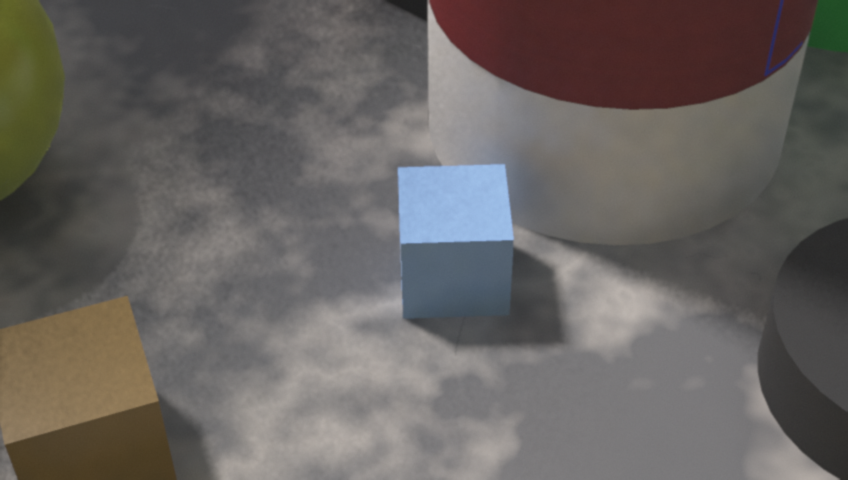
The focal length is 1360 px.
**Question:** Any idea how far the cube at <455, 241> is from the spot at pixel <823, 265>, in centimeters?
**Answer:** 7.6 cm.

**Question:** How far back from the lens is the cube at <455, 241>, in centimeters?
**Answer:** 28.0 cm.

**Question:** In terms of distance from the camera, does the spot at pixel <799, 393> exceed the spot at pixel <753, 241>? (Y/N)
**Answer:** N.

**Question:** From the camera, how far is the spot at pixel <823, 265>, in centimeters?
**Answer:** 28.0 cm.

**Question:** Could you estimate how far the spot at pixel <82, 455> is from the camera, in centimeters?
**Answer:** 24.8 cm.

